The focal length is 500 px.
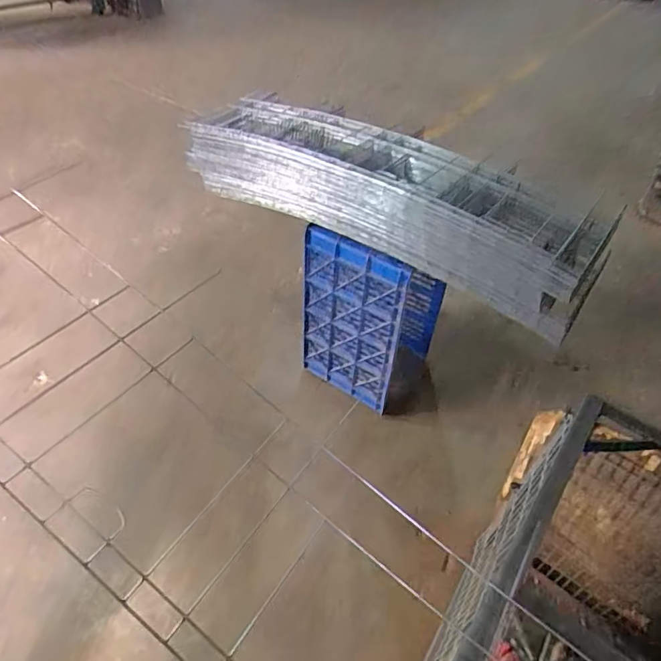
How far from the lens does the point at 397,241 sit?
1.265 m

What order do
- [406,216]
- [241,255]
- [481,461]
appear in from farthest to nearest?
[241,255] → [481,461] → [406,216]

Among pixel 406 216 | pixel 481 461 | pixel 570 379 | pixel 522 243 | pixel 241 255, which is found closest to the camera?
pixel 522 243

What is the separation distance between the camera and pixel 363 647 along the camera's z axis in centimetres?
121.0

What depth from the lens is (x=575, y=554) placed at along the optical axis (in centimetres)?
125.2

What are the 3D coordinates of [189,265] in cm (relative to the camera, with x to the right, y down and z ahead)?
(-64.9, -29.8, 229.1)

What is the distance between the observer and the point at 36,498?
1436 mm

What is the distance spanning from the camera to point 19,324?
2.140 meters

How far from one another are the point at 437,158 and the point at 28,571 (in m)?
1.546

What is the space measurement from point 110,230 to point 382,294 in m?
1.642

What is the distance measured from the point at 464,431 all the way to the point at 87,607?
118.9 centimetres

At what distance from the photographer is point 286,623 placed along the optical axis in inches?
49.48

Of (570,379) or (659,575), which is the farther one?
(570,379)

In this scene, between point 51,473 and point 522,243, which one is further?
point 51,473

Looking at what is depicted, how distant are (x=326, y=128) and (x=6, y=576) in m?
1.516

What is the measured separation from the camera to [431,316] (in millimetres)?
1726

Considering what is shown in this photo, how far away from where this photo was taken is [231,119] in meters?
1.668

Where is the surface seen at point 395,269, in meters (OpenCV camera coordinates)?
(0.173, -0.161, 1.321)

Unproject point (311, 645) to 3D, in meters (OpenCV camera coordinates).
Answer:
(-0.047, 0.780, 1.232)

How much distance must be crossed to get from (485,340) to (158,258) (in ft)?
5.036

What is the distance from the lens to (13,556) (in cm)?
135.7

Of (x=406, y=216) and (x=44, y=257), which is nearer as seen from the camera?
(x=406, y=216)

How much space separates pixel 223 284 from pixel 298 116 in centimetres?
83.6
